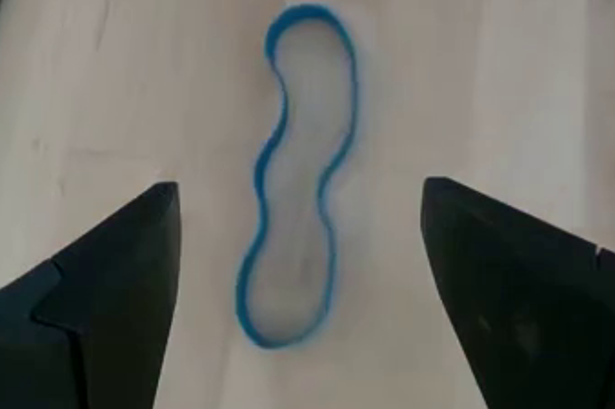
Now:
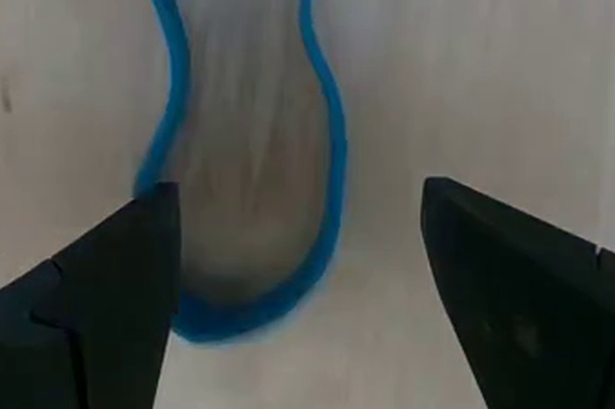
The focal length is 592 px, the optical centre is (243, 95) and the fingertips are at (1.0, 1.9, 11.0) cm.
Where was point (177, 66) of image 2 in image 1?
[262, 220]
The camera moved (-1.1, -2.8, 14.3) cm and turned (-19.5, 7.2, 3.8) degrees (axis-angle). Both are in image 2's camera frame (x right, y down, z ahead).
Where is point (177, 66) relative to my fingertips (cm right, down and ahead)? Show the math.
Match in image 1: (262, 220)
Lens distortion: small
With the camera's turn undone = (262, 220) rotated by (19.5, -7.2, -3.8) degrees = (188, 17)
Disparity in y = 17 - 66 = -49 px
Pixels from centre = 17 - 95 = -78 px
Depth = (focal length * move down - pixels from centre * move ahead) / disparity = (592 * (-2.8) - (-78) * 14.3) / (-49) = (-1657.6 - (-1115.4)) / (-49) = -542.2 / (-49) = 11.1 cm
Right of the camera = (x - centre x) * depth / focal length = (177 - 243) * 11.1 / 592 = -1.2 cm
Down from the camera = (y - centre y) * depth / focal length = (66 - 95) * 11.1 / 592 = -0.5 cm
From the fingertips = (right, down, depth) - fingertips = (-1.2, -0.5, 11.1) - (1.0, 1.9, 11.0) = (-2.2, -2.4, 0.1) cm
Between the fingers? no
